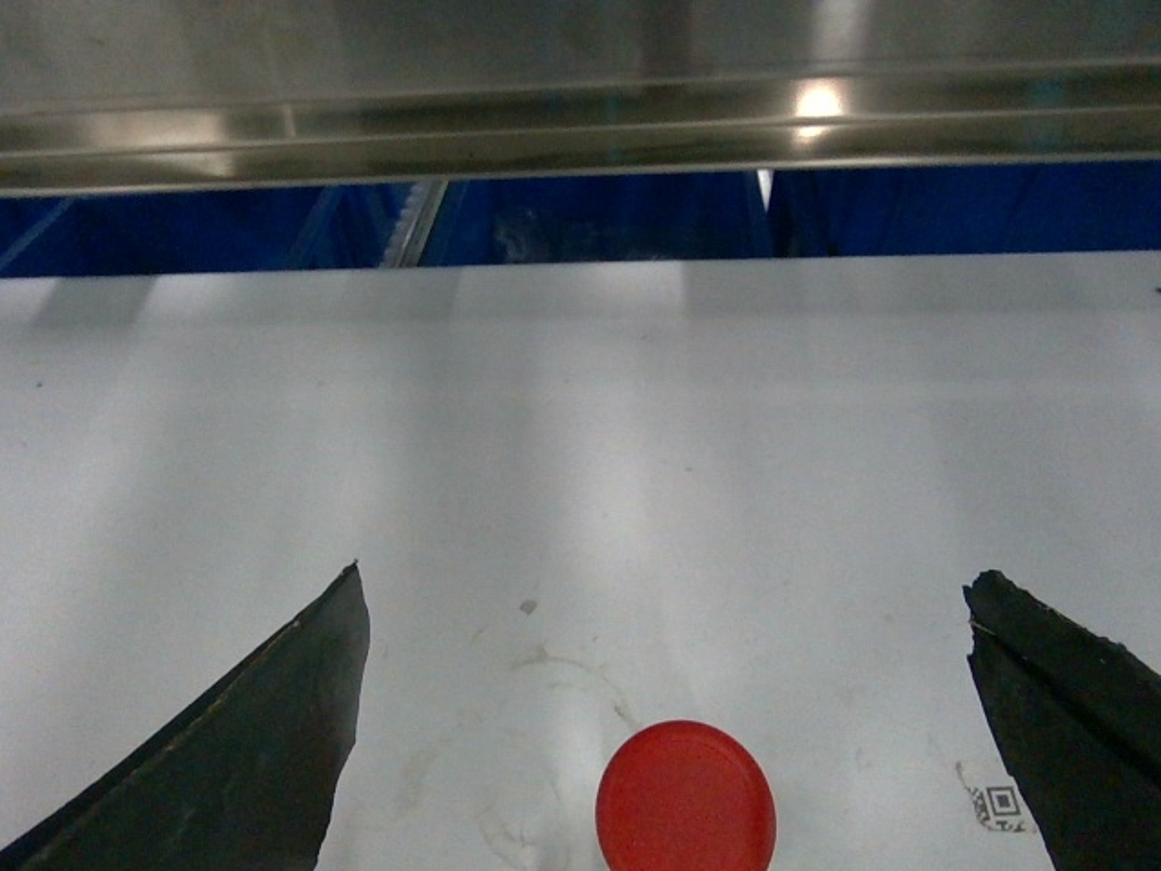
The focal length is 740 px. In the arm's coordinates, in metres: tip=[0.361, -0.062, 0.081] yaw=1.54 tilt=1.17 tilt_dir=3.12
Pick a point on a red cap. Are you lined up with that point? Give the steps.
Red cap: pixel (686, 795)
Where the gripper would land, going straight down: (659, 752)
Gap right in the image ~ 0.005 m
Gap up in the image ~ -0.009 m
Image right, in the arm's axes = (cos(yaw), sin(yaw)) = (cos(1.54), sin(1.54)) = (0.031, 1.000)
Image up, in the arm's axes = (-sin(yaw), cos(yaw)) = (-1.000, 0.031)
Move = gap right * image right + gap up * image up = 0.005 * (0.031, 1.000) + (-0.009) * (-1.000, 0.031) = (0.009, 0.005) m
Target = tip + move = (0.361, -0.062) + (0.009, 0.005) = (0.370, -0.057) m
Length of the move = sqrt(0.009**2 + 0.005**2) = 0.010 m
Lined up (within 0.02 m)? 0.010 < 0.02, so yes
